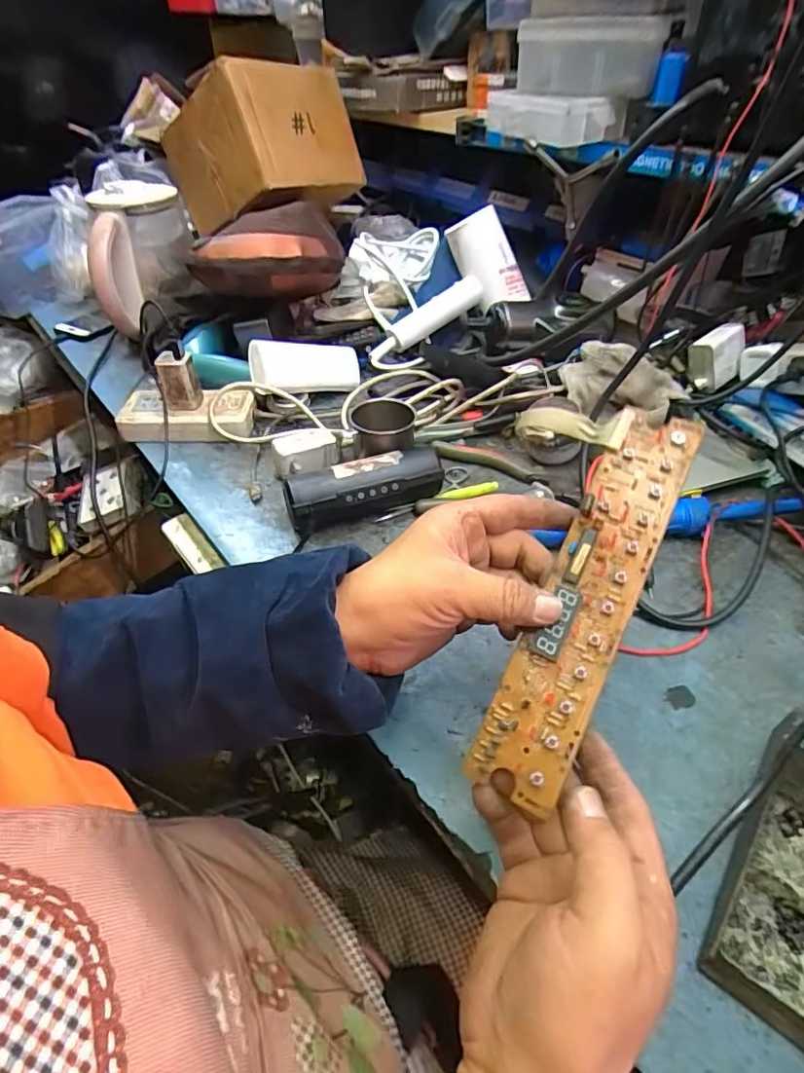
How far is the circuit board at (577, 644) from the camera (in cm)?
31.9
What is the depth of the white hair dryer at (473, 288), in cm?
71.4
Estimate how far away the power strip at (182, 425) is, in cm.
64.6
